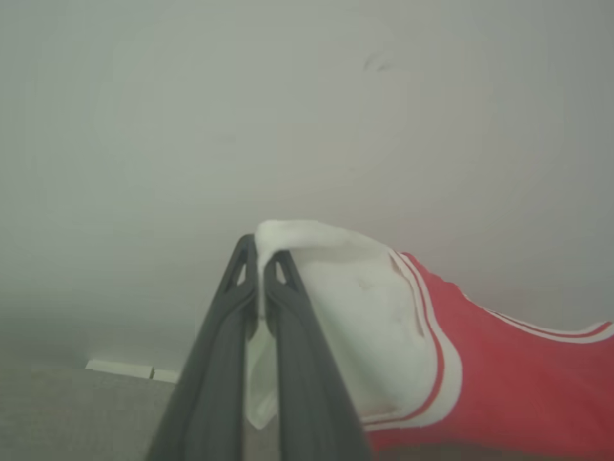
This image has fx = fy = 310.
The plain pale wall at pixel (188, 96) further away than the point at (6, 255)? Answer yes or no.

No.

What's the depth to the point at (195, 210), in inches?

12.4 in.

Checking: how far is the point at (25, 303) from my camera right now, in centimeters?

35.8 cm.

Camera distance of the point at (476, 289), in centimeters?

38.6 cm.

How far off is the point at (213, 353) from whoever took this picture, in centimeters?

6.3 cm.

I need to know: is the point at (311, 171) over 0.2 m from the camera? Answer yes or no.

Yes.

